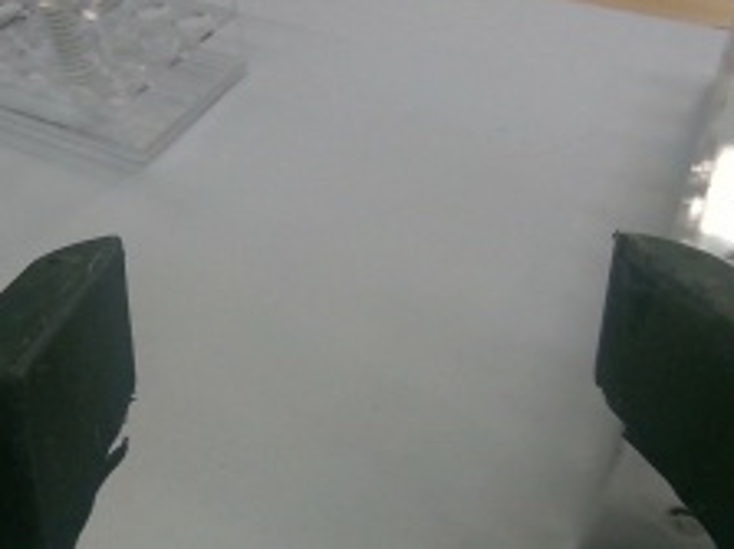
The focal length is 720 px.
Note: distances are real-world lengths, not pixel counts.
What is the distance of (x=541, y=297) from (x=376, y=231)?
2.57 inches

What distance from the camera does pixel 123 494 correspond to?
20.1 centimetres

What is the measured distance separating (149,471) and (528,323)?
13.0 cm

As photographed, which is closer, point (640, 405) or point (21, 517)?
point (21, 517)

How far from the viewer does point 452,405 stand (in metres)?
0.221

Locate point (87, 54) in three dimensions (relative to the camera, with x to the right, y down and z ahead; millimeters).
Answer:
(-110, -87, 275)

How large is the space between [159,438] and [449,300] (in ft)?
0.350

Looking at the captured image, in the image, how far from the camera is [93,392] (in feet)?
0.275

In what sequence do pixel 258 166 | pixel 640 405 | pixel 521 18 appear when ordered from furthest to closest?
pixel 521 18 → pixel 258 166 → pixel 640 405

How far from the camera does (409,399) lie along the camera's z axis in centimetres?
22.3

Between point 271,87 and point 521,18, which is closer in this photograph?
point 271,87

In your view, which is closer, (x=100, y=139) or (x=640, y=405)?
(x=640, y=405)

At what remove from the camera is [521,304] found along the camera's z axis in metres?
0.248

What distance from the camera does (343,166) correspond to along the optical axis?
0.302m

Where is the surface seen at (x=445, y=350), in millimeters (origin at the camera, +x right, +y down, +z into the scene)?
(25, 25, 236)

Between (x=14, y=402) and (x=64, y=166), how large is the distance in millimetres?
267

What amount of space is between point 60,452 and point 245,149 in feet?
0.814

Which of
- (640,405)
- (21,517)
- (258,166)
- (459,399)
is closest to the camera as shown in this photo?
(21,517)

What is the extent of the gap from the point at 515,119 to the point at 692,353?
249mm

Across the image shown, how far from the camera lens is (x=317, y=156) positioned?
306 mm

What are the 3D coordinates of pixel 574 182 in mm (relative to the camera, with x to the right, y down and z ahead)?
(81, -36, 291)

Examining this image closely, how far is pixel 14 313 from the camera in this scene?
0.077 m

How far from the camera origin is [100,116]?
30.5cm
